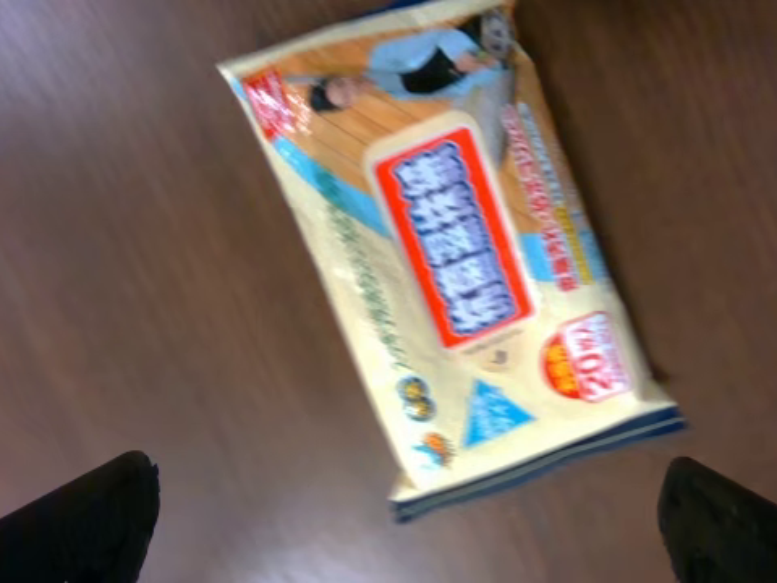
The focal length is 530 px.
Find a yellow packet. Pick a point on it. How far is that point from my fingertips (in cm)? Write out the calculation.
Where the fingertips would meet: at (405, 482), depth ≈ 9.5 cm
Yellow packet: at (395, 106), depth ≈ 21.7 cm
Ahead = object depth − fingertip depth = 21.7 − 9.5 = 12.2 cm
Right of the fingertips ≈ -0.4 cm
Down from the fingertips ≈ -11.1 cm
Straight-line distance = √(ahead² + right² + down²) = √(12.2² + (-0.4)² + (-11.1)²) = 16.5 cm
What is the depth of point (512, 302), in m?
0.226
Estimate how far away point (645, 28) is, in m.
0.249
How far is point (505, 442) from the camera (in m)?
0.234
